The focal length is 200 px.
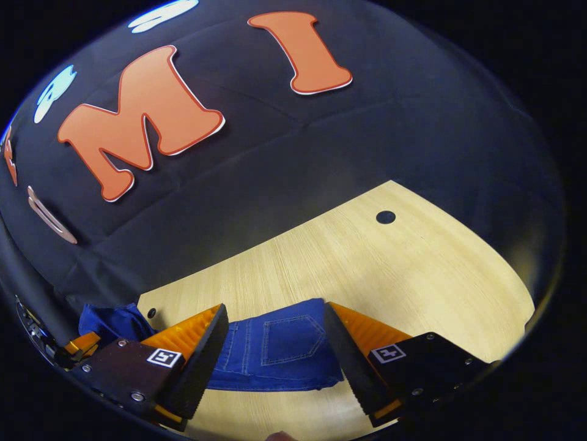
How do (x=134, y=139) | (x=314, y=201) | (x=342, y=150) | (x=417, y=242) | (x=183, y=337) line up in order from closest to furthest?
(x=183, y=337), (x=134, y=139), (x=417, y=242), (x=342, y=150), (x=314, y=201)

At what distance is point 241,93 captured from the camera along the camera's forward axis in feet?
0.99

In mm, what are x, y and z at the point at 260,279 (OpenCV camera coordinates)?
(-86, 177, 490)

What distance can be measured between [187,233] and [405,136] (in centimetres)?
73.7

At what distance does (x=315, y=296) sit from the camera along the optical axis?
0.39 metres

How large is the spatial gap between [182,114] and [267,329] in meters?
0.51

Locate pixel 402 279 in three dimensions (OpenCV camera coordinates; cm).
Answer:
(22.6, 13.2, 33.9)

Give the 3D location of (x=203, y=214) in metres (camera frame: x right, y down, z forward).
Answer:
(-0.226, -0.018, 0.458)

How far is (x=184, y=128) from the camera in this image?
0.30m

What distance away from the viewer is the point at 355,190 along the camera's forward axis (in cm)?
58.9

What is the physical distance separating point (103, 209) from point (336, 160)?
64.0cm

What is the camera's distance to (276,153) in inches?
16.44

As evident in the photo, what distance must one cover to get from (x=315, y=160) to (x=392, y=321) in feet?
1.43

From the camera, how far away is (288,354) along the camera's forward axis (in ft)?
0.87

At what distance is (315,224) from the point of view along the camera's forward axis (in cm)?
60.1

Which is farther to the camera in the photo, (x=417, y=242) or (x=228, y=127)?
(x=417, y=242)

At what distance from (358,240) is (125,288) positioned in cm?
87.5

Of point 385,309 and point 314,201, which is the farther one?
point 314,201

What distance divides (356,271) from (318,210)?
0.25m

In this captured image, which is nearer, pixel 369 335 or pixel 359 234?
pixel 369 335

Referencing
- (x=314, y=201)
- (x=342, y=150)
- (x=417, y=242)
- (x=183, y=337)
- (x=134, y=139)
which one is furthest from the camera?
(x=314, y=201)

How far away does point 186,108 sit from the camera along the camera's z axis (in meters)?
0.28

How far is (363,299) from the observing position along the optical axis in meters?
0.34
